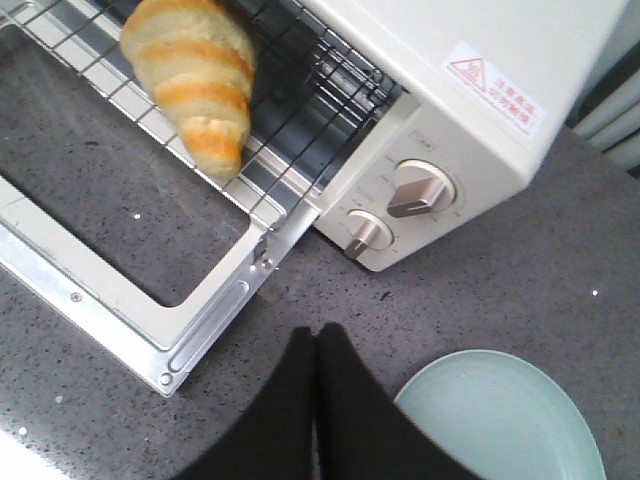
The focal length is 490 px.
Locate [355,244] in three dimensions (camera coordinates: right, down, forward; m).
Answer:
(0.021, 0.010, 0.323)

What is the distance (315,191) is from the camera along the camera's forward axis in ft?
1.217

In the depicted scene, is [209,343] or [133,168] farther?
[133,168]

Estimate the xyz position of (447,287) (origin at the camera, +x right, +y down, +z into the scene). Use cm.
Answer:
(10.9, 5.1, 43.1)

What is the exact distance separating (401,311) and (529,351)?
0.411 feet

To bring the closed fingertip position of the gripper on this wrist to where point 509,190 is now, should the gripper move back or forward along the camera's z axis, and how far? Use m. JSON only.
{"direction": "forward", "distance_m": 0.118}

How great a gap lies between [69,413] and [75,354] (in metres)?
0.037

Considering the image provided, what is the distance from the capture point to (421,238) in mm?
307

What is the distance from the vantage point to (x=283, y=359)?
0.313 feet

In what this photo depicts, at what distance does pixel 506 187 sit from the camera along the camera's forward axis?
0.236 meters

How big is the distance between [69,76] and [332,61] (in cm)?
21.1

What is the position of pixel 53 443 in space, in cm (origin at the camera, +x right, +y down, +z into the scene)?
(-16.7, 13.2, 30.4)

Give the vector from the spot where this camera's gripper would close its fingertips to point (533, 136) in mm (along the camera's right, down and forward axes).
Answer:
(98, -76, 115)

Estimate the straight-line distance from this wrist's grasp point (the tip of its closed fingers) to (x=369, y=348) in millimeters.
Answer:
282

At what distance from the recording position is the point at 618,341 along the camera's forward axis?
0.471 metres

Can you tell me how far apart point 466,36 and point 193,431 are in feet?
0.961

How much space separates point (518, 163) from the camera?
8.89 inches

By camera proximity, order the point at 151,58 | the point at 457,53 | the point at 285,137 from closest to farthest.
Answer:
1. the point at 457,53
2. the point at 151,58
3. the point at 285,137

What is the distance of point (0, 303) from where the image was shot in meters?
0.322

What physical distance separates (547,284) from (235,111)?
33.9 cm

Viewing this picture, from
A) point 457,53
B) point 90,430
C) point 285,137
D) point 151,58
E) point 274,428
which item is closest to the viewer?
point 274,428

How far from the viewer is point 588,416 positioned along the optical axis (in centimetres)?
43.1

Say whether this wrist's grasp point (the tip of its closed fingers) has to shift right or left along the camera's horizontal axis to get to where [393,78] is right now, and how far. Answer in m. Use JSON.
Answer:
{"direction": "right", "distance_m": 0.032}

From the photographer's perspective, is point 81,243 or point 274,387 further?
point 81,243

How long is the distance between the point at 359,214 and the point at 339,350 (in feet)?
0.751

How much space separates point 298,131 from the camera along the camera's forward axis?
15.24 inches

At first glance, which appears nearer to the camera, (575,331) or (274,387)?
(274,387)
